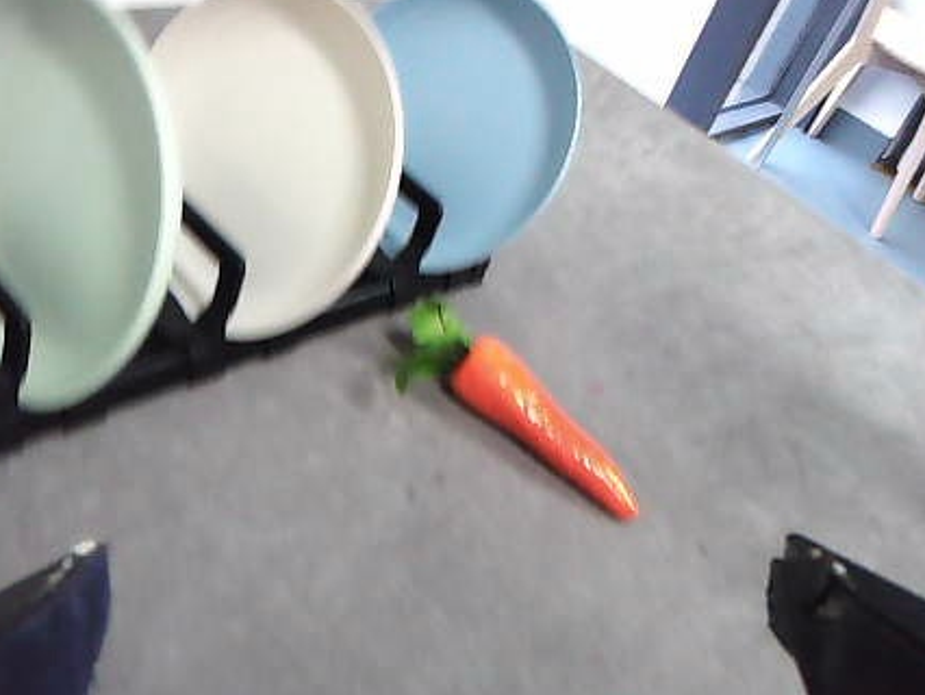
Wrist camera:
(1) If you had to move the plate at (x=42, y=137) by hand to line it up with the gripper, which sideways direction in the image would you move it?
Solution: Right.
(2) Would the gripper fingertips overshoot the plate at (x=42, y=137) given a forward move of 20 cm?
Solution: No.
